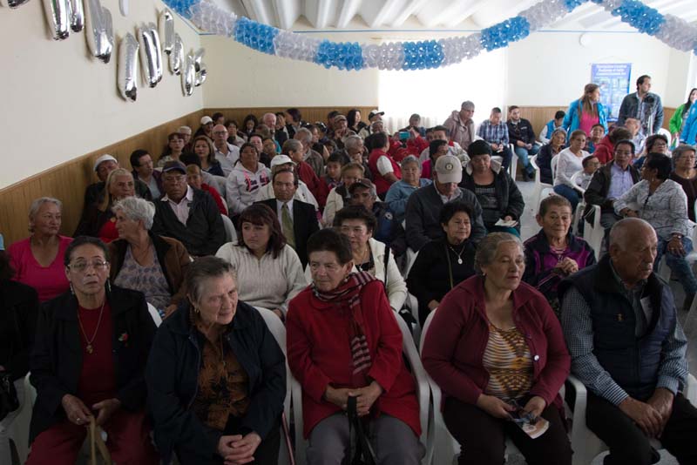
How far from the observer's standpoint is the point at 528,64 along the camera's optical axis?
11398 mm

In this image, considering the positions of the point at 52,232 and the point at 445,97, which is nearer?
the point at 52,232

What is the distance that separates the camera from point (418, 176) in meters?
4.10

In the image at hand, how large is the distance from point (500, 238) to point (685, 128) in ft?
25.6

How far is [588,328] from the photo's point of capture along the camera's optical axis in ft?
6.69

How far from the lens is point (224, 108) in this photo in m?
11.9

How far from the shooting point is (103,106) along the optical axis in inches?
182

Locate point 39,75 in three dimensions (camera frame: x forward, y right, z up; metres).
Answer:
(3.44, -1.96, 1.00)

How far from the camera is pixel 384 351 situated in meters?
2.02

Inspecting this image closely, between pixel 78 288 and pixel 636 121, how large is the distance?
6.75 meters

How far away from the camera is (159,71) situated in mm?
6184

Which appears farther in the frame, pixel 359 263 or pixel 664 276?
pixel 664 276

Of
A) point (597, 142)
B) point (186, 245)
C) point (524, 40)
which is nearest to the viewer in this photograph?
point (186, 245)

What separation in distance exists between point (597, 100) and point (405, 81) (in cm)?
501

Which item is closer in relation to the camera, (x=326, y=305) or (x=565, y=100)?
(x=326, y=305)

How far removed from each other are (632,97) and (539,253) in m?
6.07

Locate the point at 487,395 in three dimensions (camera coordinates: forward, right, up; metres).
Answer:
(1.91, 0.49, -0.58)

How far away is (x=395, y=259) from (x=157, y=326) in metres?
1.75

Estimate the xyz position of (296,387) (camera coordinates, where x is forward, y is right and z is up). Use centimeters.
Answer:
(202, -19, -58)

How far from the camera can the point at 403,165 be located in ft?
13.4

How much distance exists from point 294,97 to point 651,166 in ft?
30.3

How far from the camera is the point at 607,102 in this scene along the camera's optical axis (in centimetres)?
1155

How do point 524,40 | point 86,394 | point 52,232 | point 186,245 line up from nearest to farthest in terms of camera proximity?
1. point 86,394
2. point 52,232
3. point 186,245
4. point 524,40
